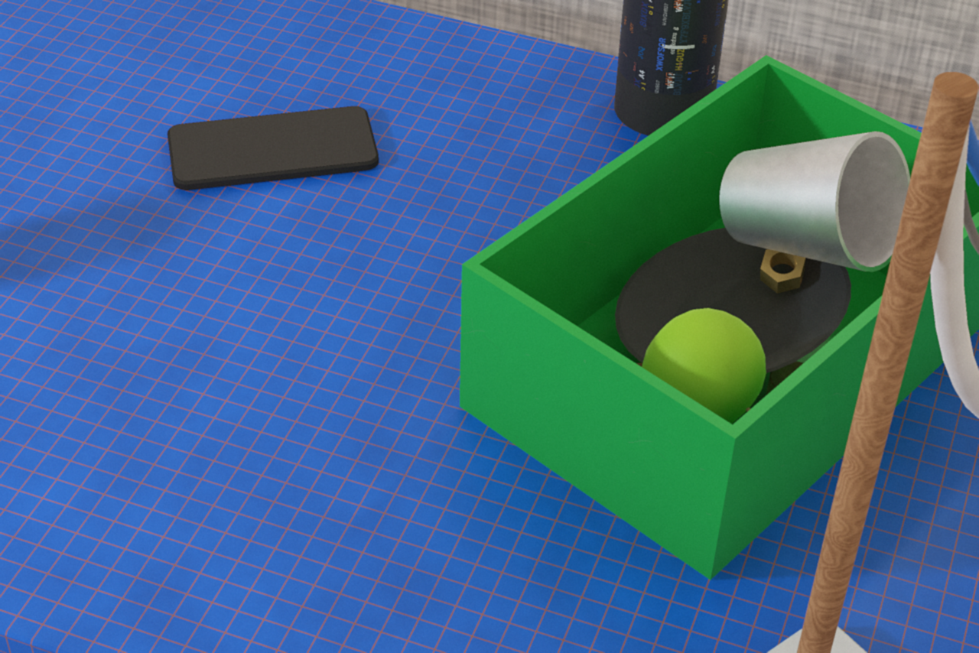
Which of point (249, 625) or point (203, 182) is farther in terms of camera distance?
point (203, 182)

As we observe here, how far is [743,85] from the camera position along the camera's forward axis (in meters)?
1.17

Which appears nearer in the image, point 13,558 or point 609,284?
point 13,558

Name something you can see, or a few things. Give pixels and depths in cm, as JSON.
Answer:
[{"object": "cup", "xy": [805, 199], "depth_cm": 105.0}]

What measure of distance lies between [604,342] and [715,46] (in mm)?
264

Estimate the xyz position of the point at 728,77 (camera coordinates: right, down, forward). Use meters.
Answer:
(0.237, -0.246, 1.739)

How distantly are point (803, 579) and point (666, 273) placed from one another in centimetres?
23.7

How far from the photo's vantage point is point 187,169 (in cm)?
126.6

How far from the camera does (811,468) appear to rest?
3.459 ft

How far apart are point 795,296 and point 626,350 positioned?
114 mm

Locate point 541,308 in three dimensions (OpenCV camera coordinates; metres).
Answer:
(0.029, -0.010, 1.003)

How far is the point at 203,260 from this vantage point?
1.21m

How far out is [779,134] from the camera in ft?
3.97

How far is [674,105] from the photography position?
129.9 centimetres

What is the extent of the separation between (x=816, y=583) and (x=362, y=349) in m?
0.40

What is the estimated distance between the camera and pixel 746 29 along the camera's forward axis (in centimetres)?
169.5

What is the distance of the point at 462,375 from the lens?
1.09m
